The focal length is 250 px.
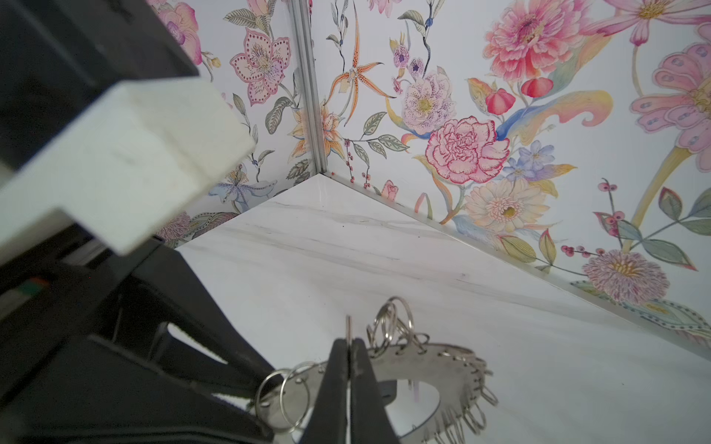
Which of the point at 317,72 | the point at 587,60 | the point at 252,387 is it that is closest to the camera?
the point at 252,387

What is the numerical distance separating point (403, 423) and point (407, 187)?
45.8 cm

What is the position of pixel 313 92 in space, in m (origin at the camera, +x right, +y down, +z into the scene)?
(-0.096, -0.317, 0.719)

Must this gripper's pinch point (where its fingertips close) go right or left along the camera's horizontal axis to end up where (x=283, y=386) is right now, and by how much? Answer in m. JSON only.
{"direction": "left", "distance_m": 0.026}

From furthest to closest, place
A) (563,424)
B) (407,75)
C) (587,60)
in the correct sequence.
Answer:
(407,75) > (587,60) > (563,424)

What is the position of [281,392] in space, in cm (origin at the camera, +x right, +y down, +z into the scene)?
(-2.8, 7.4, 10.7)

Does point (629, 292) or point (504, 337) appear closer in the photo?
point (504, 337)

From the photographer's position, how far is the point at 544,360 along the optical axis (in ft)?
1.11

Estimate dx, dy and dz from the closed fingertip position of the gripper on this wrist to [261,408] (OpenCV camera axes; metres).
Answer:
(-0.036, 0.030, 0.014)

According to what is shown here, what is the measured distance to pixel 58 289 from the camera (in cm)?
7.8

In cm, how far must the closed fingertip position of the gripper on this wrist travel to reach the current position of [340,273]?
39.1

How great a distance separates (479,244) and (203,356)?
55.0cm

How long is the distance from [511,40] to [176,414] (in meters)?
0.53

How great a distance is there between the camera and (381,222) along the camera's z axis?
0.59 m

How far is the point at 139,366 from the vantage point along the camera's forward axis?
0.08 m

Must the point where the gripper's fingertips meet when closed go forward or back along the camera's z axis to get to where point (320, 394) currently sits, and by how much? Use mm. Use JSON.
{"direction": "back", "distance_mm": 27}

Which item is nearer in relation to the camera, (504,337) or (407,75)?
(504,337)

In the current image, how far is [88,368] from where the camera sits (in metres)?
0.07

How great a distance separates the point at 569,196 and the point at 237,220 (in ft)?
2.25

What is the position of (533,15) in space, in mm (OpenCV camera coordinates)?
(265, -257, 351)

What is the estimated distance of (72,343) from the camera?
71 mm

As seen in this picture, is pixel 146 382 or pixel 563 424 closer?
pixel 146 382

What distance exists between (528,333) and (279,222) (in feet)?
1.71

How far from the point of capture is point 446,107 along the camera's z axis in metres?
0.49

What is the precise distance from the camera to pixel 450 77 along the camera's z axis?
462mm

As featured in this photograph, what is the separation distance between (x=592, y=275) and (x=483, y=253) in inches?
6.57

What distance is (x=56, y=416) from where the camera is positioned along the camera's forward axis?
2.46 inches
